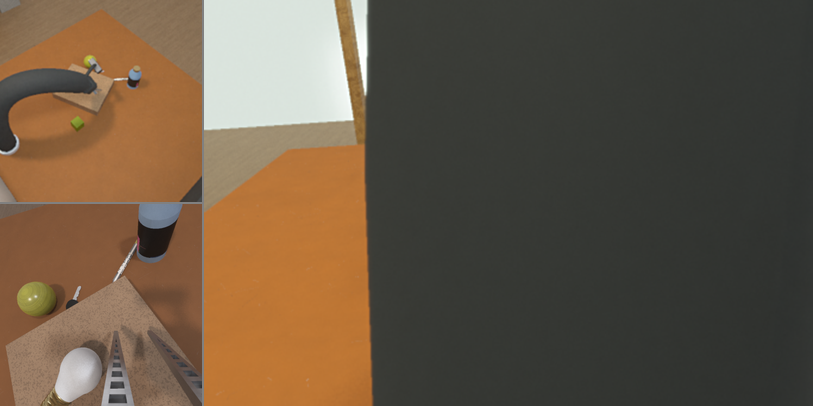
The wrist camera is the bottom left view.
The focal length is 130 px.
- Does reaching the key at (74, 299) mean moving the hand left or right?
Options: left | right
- left
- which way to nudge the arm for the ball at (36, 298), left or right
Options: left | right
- left
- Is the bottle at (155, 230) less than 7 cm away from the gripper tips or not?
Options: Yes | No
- No
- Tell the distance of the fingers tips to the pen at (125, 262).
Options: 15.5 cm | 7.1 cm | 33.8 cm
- 15.5 cm
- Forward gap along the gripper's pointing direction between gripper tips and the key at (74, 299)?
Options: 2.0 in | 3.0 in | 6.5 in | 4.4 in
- 4.4 in
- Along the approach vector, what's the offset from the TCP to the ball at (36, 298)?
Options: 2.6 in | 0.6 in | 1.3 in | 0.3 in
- 2.6 in
